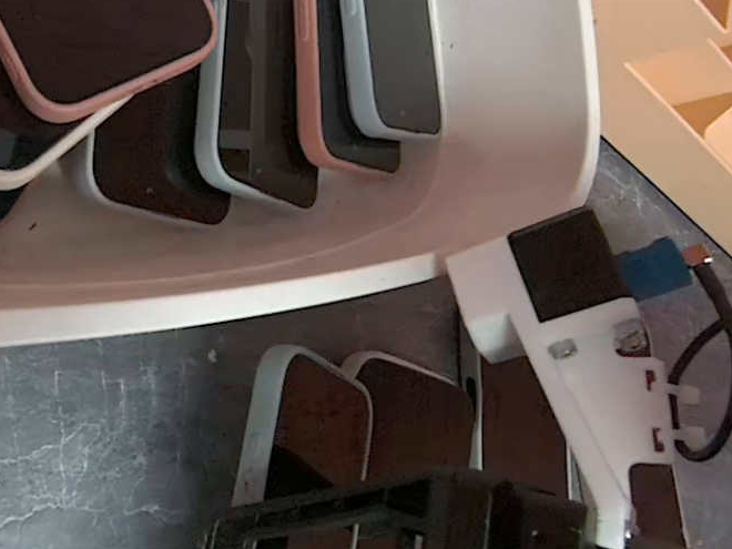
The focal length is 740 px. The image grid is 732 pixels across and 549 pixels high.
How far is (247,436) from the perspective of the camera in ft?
0.930

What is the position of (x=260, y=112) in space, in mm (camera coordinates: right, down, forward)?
(-43, -60, 295)

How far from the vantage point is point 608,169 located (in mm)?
512

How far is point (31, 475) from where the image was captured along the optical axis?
0.784 feet

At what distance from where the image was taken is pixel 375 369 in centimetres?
34.6

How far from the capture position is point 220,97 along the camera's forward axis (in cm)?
27.7

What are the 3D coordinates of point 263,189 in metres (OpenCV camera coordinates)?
(-0.041, -0.031, 0.292)

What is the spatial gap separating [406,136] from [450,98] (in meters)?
0.048

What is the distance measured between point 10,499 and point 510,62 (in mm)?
290

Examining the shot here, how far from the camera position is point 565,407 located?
247mm

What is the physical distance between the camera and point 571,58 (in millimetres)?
371

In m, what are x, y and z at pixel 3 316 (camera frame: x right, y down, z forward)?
(-0.084, 0.010, 0.161)

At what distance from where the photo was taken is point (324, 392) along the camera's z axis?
0.307 m

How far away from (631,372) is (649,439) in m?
0.018

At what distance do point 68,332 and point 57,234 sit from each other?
79mm

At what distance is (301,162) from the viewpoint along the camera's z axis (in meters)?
0.315

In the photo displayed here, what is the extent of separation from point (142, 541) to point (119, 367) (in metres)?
0.060
